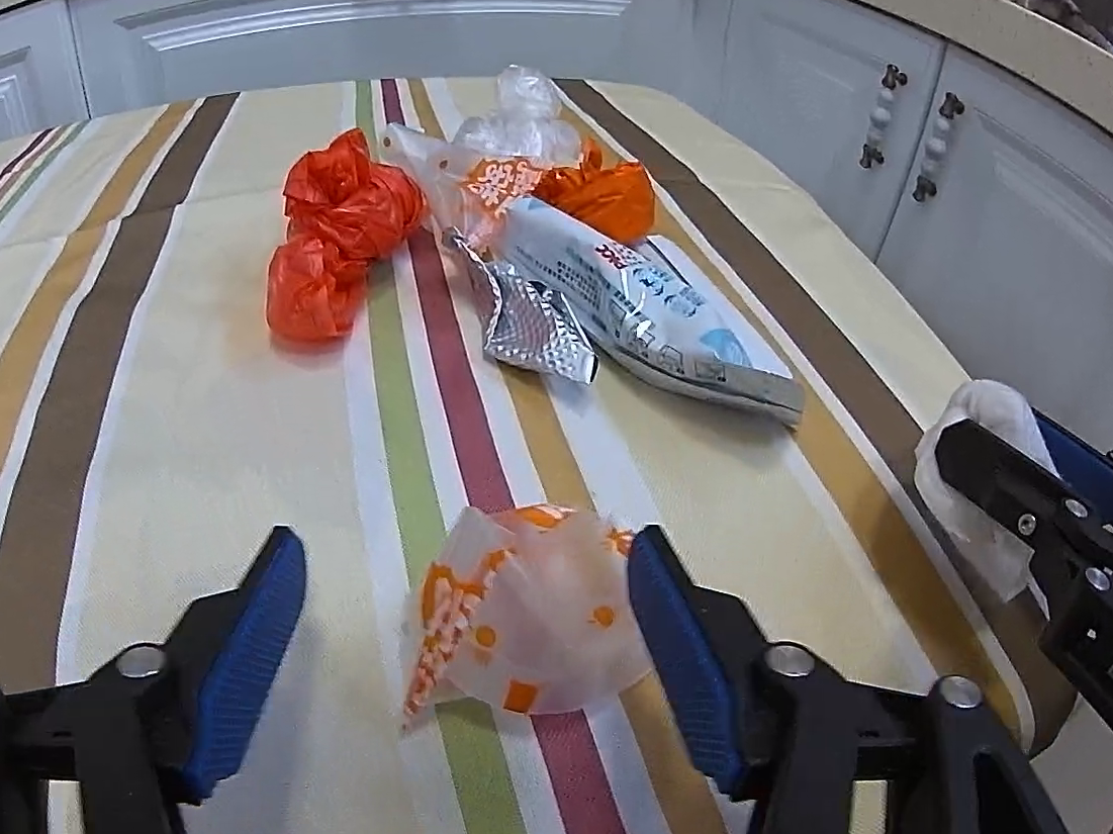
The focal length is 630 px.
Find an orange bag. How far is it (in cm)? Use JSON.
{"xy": [616, 197], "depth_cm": 24.3}
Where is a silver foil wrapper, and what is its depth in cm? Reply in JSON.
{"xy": [531, 326], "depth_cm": 19.8}
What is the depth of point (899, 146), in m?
0.49
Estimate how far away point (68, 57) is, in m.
0.52
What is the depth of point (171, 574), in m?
0.15
